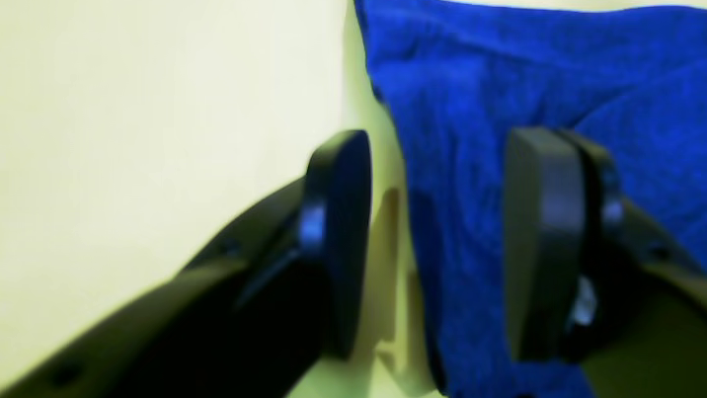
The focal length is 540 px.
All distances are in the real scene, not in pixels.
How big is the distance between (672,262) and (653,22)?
164 millimetres

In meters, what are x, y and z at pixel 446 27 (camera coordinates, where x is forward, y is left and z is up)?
(0.180, -0.032, 0.058)

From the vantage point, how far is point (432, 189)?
0.172m

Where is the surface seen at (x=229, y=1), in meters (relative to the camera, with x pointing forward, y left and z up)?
(0.173, 0.036, 0.060)

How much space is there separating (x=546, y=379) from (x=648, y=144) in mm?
101

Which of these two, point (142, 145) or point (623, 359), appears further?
point (142, 145)

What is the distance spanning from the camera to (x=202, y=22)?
172 mm

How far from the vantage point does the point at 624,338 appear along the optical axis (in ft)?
0.260

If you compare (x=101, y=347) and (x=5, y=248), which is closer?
(x=101, y=347)

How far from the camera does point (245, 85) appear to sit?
0.566 ft

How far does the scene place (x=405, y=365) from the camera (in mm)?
175

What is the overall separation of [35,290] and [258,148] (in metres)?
0.069

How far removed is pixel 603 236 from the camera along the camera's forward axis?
0.270ft

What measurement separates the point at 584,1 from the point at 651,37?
33mm

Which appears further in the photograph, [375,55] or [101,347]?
[375,55]

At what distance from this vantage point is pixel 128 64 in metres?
0.168

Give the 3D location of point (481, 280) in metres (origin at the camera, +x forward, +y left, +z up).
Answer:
(0.173, -0.042, -0.027)

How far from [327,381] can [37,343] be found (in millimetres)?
78

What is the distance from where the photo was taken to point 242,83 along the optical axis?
17.2 centimetres

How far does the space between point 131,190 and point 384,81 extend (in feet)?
0.261

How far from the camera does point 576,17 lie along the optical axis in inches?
7.54
